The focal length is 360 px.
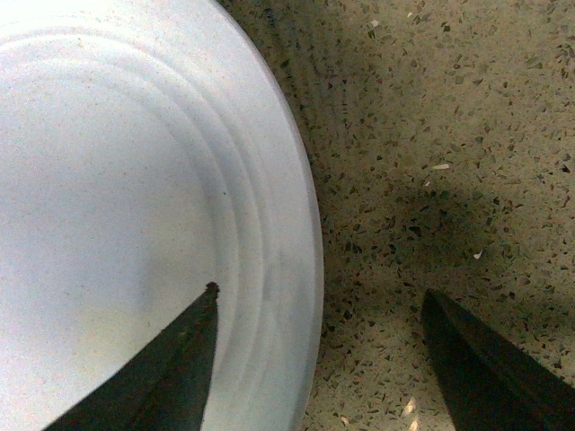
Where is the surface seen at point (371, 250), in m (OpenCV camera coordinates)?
(0.027, 0.010, 0.114)

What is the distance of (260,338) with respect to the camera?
4.14 inches

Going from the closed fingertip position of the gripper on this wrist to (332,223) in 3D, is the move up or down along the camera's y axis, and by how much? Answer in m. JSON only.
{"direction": "up", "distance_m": 0.021}

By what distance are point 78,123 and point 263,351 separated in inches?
4.08

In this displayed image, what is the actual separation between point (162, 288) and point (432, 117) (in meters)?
0.104

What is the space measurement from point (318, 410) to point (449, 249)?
0.215 ft

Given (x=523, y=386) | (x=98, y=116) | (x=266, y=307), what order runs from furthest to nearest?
(x=98, y=116) → (x=266, y=307) → (x=523, y=386)

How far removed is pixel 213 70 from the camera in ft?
0.368

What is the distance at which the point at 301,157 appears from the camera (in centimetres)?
10.3

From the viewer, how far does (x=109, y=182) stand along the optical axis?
0.409 feet

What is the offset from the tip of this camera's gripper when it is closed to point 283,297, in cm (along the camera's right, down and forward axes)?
(-0.9, 0.0, 0.2)

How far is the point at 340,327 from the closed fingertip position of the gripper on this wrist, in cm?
2.0

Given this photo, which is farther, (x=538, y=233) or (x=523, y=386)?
(x=538, y=233)

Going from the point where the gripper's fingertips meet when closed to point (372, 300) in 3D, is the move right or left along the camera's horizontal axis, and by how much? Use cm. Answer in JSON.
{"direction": "right", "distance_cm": 1.9}

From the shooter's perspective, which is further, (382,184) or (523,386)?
(382,184)

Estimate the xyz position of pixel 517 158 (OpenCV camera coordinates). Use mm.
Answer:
(71, -19, 109)

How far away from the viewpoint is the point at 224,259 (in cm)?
11.2

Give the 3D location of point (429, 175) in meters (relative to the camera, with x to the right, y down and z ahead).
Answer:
(0.045, -0.014, 0.113)

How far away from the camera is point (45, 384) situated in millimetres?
123

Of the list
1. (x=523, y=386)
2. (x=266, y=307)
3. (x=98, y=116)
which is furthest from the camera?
(x=98, y=116)

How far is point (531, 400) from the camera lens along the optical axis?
62 mm

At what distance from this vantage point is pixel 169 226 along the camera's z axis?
11.9 centimetres

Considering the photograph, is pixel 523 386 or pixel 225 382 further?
pixel 225 382

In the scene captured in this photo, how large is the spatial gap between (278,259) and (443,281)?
5.1 cm

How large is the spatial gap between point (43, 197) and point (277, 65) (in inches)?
3.80

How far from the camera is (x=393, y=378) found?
0.360 feet

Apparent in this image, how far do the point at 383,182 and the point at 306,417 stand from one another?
0.079 metres
